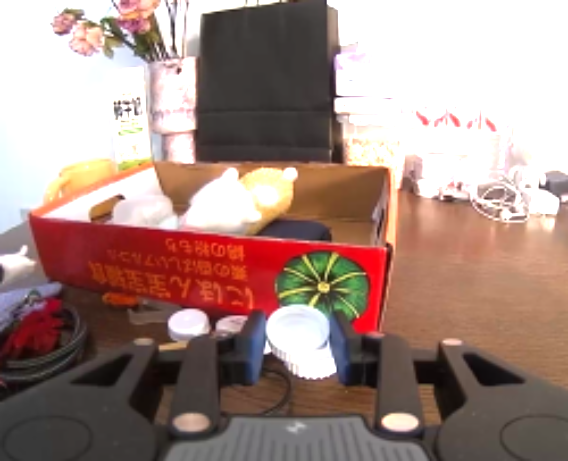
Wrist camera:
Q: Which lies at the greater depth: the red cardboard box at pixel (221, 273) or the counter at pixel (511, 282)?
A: The counter
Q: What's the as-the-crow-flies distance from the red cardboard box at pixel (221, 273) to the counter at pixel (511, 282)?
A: Approximately 10.2 inches
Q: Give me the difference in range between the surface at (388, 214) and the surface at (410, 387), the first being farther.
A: Approximately 6.9 inches
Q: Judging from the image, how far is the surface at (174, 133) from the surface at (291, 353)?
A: Approximately 24.7 inches
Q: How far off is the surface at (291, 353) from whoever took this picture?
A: Approximately 4.7 inches
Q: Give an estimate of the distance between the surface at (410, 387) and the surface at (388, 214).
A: Approximately 7.3 inches
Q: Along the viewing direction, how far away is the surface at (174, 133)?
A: Approximately 26.0 inches
